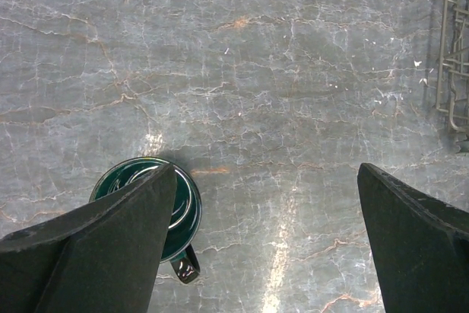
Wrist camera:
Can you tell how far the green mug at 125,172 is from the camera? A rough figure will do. about 270 mm
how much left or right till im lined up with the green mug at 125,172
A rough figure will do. left 118 mm
